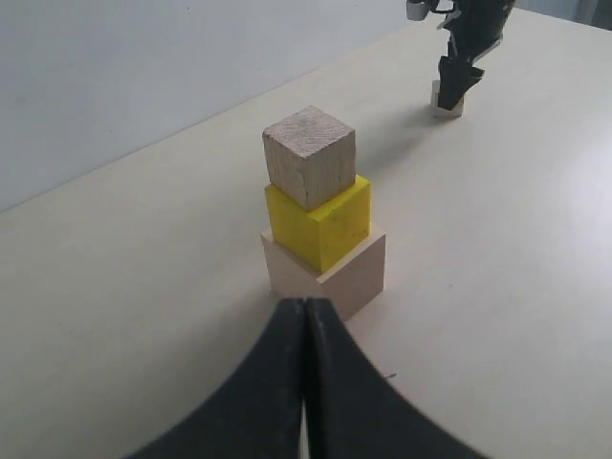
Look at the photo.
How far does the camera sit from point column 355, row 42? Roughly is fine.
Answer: 0.86 m
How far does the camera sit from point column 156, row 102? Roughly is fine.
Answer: 0.67 m
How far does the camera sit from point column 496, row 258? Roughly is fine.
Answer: 0.48 m
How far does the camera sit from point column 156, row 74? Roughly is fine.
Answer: 0.65 m
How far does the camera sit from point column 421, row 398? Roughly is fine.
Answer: 0.38 m
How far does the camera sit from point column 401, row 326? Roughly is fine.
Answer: 0.43 m
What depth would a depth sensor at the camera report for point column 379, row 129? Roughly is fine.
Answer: 0.67 m
